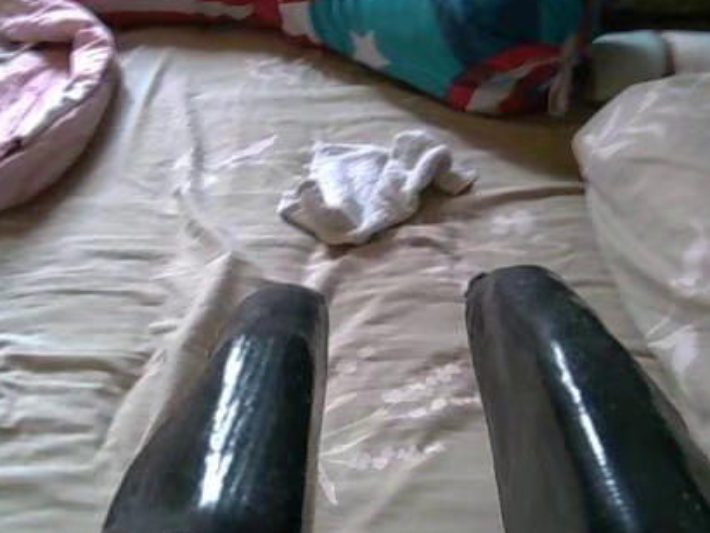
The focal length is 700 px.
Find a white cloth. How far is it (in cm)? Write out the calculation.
Pixel: (361, 191)
Endpoints: (289, 221), (441, 142)
Apparent size = sqrt((441 - 289)^2 + (221 - 142)^2) = 171 px
Real size ≈ 18.0 cm
Depth = focal length * real size / apparent size = 700 * 18.0 / 171 = 73.7 cm
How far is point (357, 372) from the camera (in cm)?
54.7
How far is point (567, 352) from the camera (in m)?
0.072
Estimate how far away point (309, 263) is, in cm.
65.5
